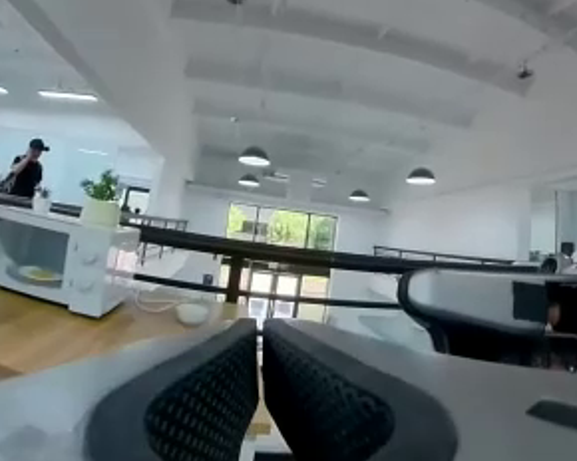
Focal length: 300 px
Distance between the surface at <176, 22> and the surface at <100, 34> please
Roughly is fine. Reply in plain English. About 1.6 metres.
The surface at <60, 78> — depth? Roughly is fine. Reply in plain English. Looks like 3.4 metres.
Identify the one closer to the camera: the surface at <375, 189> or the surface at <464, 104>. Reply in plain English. That would be the surface at <464, 104>.
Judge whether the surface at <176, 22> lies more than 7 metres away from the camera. nope
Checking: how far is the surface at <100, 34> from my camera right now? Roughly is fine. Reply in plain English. The surface at <100, 34> sits about 1.8 metres away.
